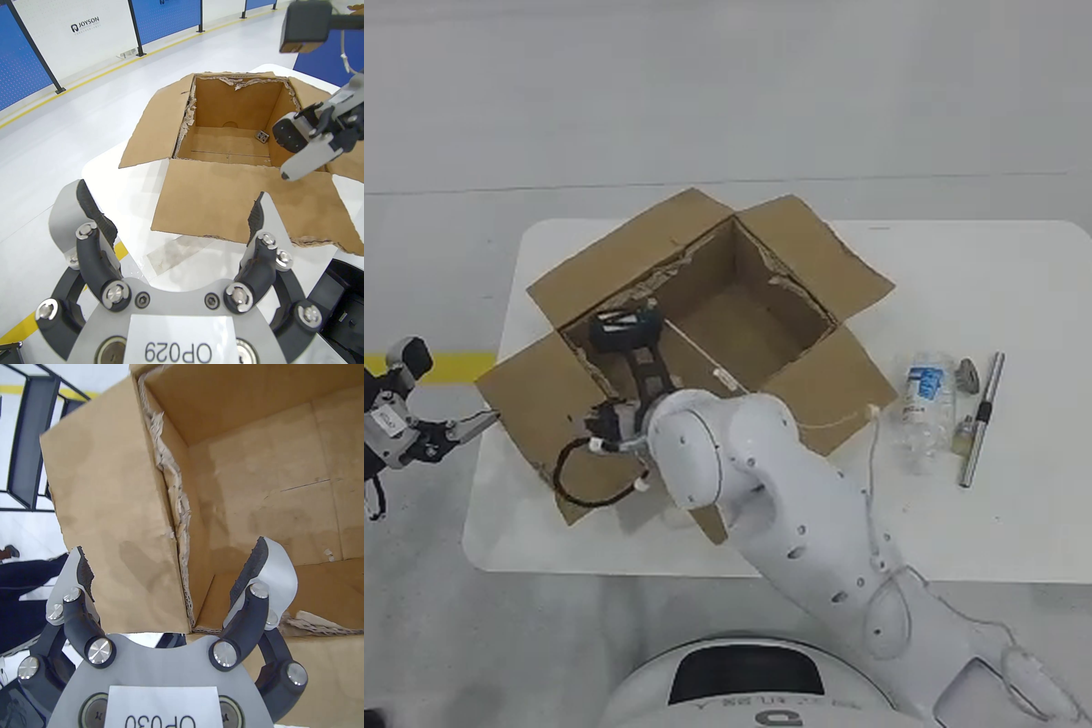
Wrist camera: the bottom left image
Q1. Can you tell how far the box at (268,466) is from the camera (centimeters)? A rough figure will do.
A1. ~24 cm

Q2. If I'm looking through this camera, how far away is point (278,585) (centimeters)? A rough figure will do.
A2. ~8 cm

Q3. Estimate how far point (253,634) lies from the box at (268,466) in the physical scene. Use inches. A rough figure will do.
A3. ~10 in

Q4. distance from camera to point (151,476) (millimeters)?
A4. ~138 mm

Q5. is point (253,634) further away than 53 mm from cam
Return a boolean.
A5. true

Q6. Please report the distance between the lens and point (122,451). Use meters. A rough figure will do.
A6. ~0.14 m

